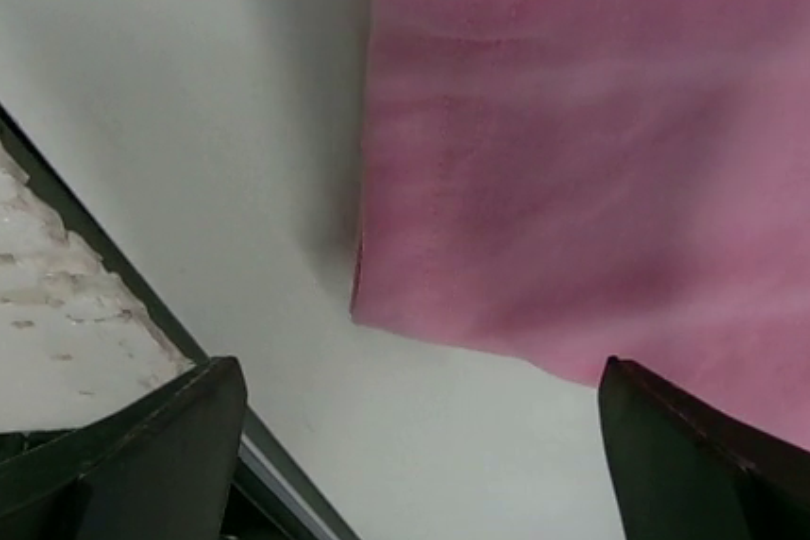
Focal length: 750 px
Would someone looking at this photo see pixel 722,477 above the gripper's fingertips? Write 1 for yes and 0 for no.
0.
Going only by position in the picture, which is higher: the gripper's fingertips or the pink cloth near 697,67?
The pink cloth near 697,67 is higher in the picture.
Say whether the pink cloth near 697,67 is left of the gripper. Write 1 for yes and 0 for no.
0
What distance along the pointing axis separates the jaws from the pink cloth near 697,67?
2.6 cm in the pointing direction.
